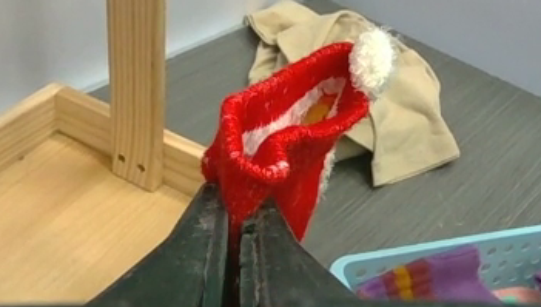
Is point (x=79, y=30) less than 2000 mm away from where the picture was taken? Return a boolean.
true
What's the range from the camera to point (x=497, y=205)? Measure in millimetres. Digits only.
646
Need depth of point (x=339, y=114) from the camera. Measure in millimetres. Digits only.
144
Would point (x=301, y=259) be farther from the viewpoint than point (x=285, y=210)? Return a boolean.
false
